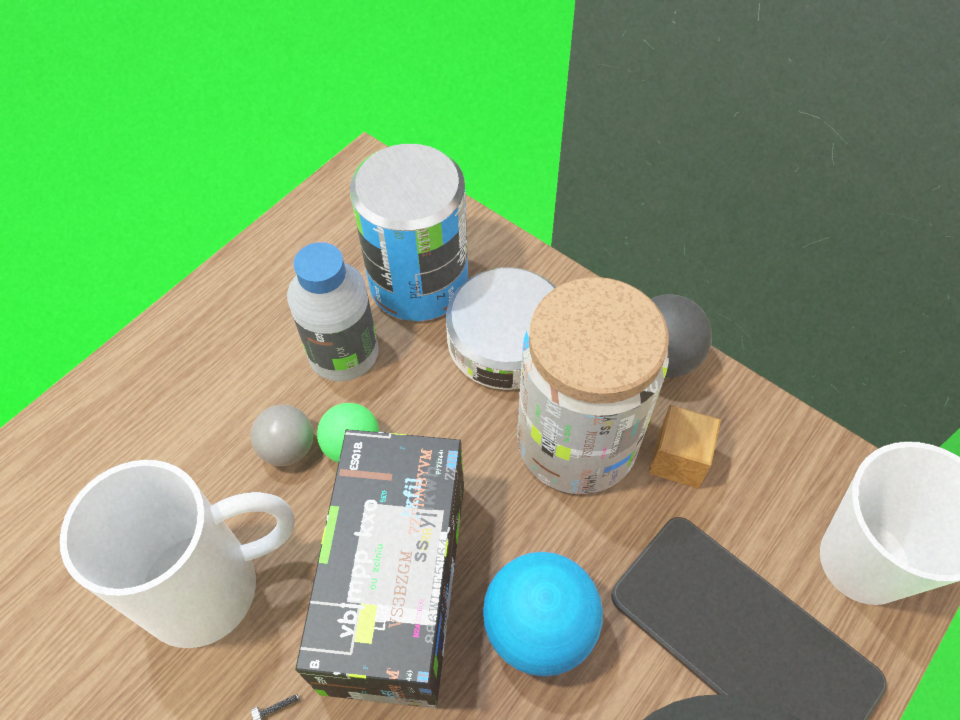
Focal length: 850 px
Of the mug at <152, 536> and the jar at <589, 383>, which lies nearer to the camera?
the jar

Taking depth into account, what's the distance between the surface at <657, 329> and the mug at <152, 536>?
318 mm

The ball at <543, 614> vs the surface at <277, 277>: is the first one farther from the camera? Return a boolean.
false

